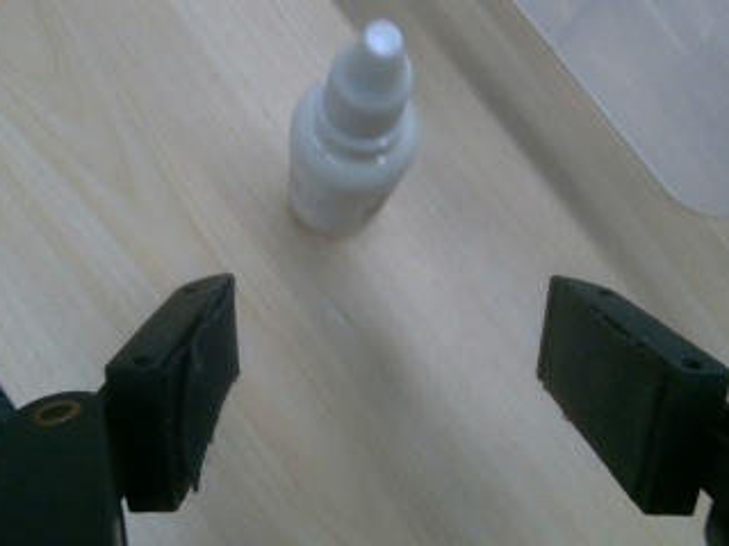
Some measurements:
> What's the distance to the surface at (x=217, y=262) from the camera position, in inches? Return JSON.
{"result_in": 6.0}
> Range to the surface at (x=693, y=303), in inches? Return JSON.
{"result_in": 7.0}
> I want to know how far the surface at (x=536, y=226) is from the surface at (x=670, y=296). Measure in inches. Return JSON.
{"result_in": 2.1}
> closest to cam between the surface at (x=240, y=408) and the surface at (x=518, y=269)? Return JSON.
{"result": "surface at (x=240, y=408)"}
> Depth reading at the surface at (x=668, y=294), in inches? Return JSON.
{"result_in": 7.0}
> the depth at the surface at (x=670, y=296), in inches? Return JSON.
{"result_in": 7.0}
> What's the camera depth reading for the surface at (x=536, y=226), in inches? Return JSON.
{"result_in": 6.8}
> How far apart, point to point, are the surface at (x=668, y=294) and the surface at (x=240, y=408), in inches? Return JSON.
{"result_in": 5.9}
